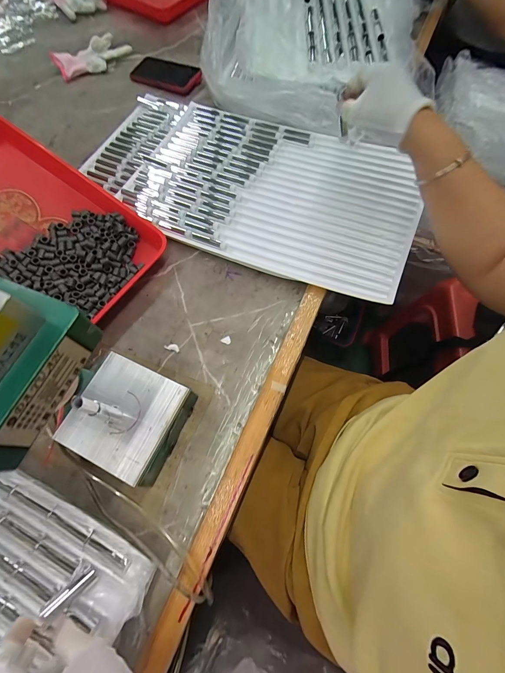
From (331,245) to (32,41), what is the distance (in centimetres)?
98.5

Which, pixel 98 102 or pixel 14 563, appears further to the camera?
pixel 98 102

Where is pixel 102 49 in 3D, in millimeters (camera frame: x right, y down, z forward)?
(-355, -679, 722)

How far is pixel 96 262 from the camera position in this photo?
478 mm

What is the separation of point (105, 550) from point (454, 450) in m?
0.345

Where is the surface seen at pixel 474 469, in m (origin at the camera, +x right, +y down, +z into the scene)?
(0.144, 0.086, 0.195)

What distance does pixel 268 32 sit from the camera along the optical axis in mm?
626

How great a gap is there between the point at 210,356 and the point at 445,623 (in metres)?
0.347

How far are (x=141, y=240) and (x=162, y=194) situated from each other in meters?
0.096

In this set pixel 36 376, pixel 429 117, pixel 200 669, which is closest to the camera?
pixel 36 376

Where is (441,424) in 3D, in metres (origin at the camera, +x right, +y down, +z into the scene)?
(0.157, 0.073, 0.249)

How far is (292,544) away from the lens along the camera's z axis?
0.389 m

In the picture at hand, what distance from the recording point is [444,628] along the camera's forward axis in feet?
0.516

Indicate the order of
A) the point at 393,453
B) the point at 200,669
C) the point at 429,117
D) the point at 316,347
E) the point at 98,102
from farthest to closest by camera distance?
the point at 316,347 > the point at 98,102 > the point at 200,669 > the point at 429,117 > the point at 393,453

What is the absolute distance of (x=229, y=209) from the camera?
0.514m

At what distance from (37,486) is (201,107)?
717 millimetres

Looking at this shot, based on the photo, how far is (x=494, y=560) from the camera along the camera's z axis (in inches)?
6.22

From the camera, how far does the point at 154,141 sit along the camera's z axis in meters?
0.610

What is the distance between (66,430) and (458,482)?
0.391 meters

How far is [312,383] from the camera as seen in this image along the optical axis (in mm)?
488

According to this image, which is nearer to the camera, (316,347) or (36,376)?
(36,376)

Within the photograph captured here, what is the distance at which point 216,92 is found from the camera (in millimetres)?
640
